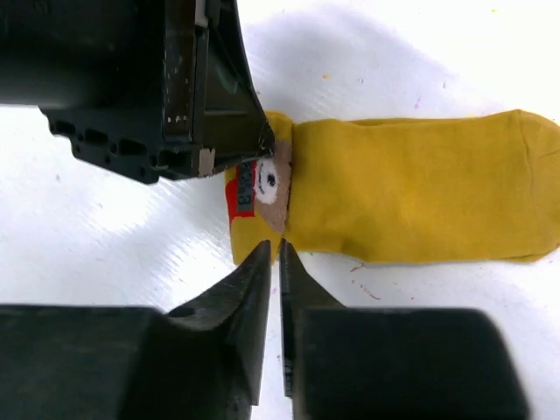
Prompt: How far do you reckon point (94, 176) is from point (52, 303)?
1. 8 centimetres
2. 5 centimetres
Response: 1

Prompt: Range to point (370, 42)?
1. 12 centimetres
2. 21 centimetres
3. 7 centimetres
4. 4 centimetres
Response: 2

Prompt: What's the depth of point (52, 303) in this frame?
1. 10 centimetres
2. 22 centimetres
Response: 2

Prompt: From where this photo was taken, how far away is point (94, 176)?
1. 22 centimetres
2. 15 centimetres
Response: 1

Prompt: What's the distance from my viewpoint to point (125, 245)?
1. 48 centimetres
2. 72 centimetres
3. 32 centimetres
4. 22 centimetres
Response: 4

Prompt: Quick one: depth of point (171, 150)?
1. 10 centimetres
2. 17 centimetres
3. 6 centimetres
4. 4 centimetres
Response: 1

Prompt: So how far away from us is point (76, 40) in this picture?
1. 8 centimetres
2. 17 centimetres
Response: 1

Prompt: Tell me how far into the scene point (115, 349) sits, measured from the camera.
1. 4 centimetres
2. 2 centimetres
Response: 1

